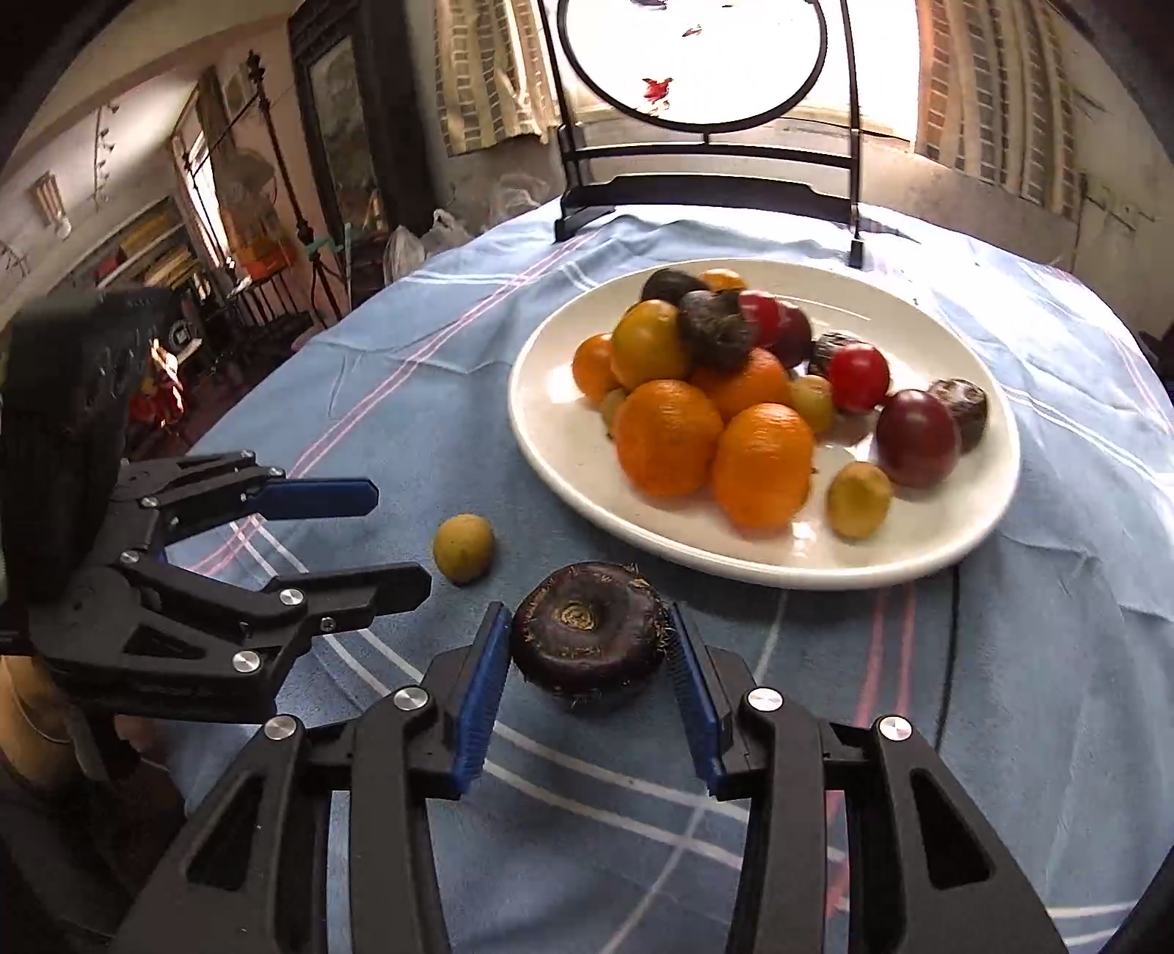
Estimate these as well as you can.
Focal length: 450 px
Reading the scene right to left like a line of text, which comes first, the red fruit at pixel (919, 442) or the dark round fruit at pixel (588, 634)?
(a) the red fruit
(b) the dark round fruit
a
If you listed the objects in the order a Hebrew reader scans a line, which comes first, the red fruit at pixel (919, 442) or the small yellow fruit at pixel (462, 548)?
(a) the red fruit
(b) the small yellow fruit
a
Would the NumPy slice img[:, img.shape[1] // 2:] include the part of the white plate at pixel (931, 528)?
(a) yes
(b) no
a
